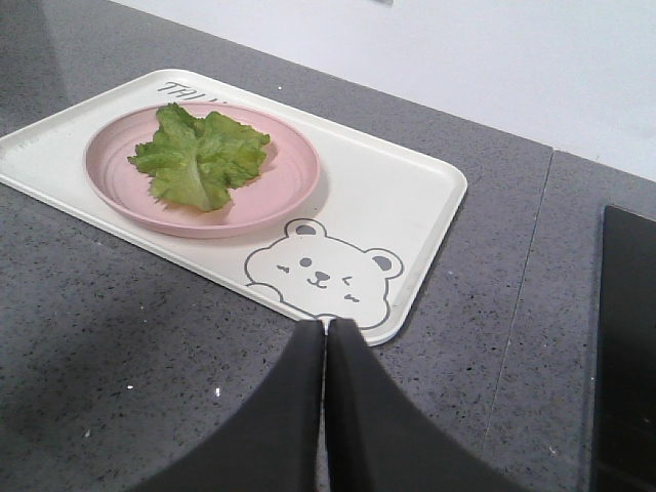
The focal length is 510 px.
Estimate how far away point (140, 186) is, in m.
0.425
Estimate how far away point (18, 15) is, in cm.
71.0
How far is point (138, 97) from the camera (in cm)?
56.2
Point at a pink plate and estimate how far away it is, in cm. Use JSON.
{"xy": [288, 178], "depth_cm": 46.2}
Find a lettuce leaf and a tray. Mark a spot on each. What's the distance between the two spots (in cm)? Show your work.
Lettuce leaf: pixel (197, 159), depth ~ 43.5 cm
Tray: pixel (352, 255), depth ~ 40.6 cm
Offset across the image ~ 15.5 cm
Depth offset = 43.5 - 40.6 = 2.9 cm
Distance = sqrt(offset across the image**2 + depth offset**2) = sqrt(15.5**2 + 2.9**2) = 15.8 cm
